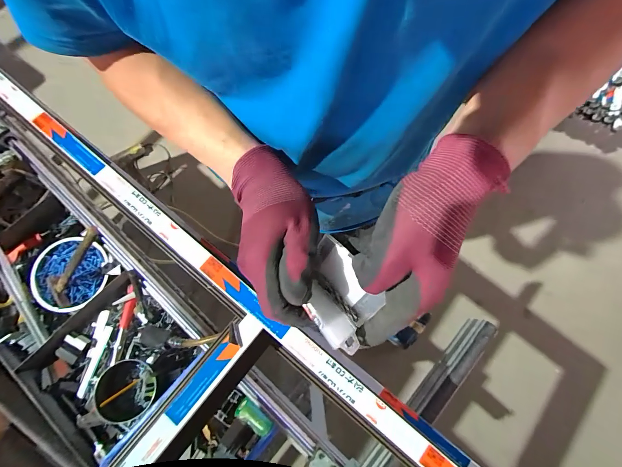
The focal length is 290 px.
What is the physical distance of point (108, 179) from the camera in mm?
449

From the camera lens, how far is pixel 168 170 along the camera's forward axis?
1.508 m

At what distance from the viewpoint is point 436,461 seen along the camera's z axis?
1.181ft

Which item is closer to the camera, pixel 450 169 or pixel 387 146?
pixel 450 169

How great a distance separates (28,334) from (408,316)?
1.076 metres

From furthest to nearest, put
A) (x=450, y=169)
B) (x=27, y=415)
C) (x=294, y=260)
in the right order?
(x=27, y=415), (x=294, y=260), (x=450, y=169)

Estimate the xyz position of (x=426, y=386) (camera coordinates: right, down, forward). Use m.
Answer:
(0.219, 0.289, 0.544)

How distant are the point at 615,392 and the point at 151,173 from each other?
2.788 metres

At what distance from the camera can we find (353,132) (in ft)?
0.893

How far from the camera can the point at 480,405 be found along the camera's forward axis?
1.289 meters

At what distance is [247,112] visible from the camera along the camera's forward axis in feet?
0.918

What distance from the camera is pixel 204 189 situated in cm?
157.2

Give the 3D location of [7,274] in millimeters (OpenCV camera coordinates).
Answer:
(-863, 118, 817)

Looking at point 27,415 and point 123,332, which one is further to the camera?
point 27,415

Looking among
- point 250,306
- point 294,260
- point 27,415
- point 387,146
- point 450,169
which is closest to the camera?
point 450,169

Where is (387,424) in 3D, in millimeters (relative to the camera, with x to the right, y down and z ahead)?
(98, 247, 371)

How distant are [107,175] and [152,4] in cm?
34.4

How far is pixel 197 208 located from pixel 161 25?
1.428m

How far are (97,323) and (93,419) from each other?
247 mm

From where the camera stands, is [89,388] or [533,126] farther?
[89,388]

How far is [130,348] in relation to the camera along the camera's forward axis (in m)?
0.820

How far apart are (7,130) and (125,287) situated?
0.515 m

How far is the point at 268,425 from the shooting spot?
0.727m
